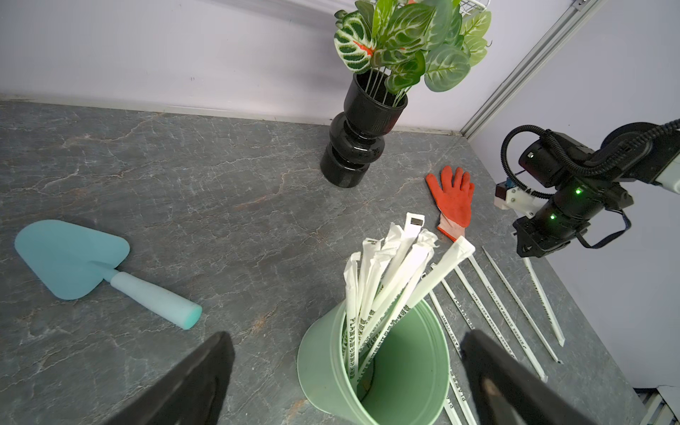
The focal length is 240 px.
* **camera proximity the surface at x=338, y=100 vs the blue trowel:** blue trowel
* **real distance the mint-green cup seen at x=331, y=361 to the surface at x=405, y=250 (cm):** 10.4
* **camera depth of the surface at x=420, y=299 (cm):** 20.5
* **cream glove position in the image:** no cream glove visible
* **depth at the surface at x=255, y=208 (cm):** 38.9
* **proximity winner the orange glove vs the surface at x=243, y=17:** surface at x=243, y=17
